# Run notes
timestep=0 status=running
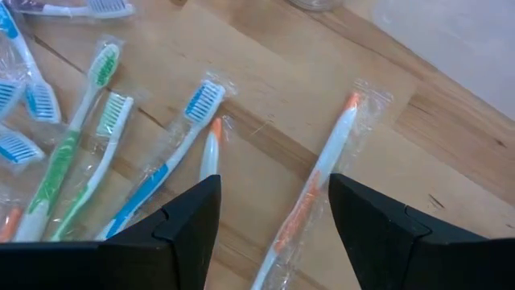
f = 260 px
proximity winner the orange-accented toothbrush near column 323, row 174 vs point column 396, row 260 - Point column 396, row 260.
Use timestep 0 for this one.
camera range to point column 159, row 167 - 18.2 centimeters.
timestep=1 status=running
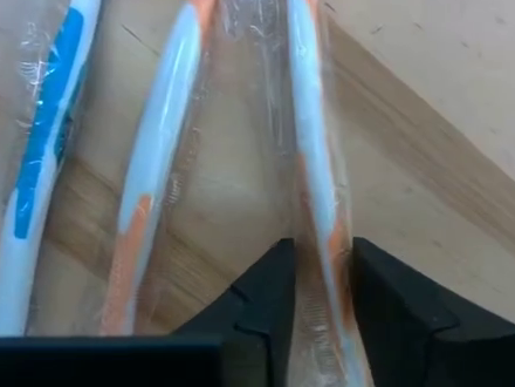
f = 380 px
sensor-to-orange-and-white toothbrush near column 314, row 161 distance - 10.4 centimeters.
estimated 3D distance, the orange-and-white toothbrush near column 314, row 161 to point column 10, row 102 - 8.5 centimeters.
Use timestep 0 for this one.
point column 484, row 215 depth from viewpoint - 17.4 centimeters.
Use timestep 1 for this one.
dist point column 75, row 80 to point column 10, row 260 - 5.1 centimeters.
